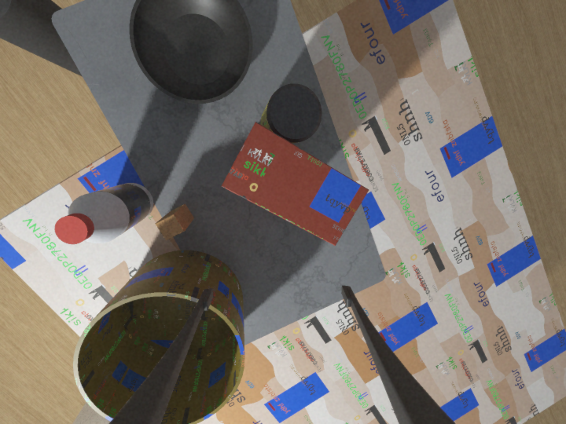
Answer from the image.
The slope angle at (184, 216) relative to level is 90 deg.
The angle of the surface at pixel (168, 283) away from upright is 0 deg.
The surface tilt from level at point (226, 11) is 46 deg.
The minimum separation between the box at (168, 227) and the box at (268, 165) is 9cm.
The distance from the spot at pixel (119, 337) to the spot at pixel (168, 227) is 20cm.
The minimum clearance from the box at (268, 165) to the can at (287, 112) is 1cm.
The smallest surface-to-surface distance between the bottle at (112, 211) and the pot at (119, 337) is 6cm.
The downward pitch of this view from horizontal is 75 deg.
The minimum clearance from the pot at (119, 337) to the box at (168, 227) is 4cm.
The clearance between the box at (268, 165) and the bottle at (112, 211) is 13cm.
